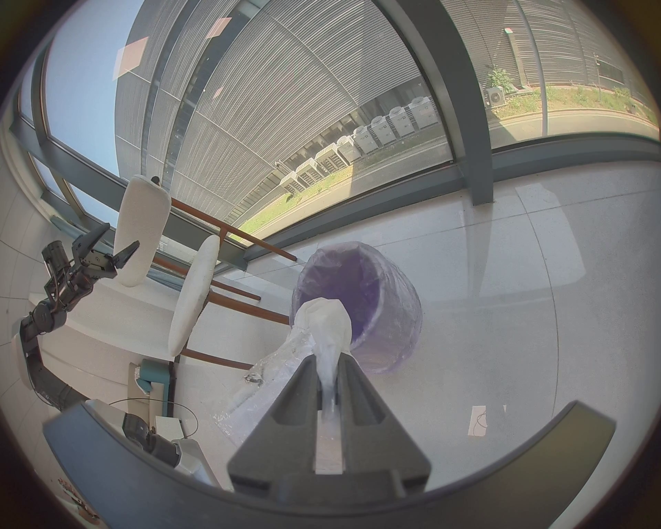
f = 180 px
How far is pixel (386, 398) from me, looking through this camera?
38.1 cm.

what is distance of pixel (307, 283) to the camera
38.9 cm.

Compute the norm of the vector from pixel (307, 283) to pixel (386, 398).
35.7 cm.

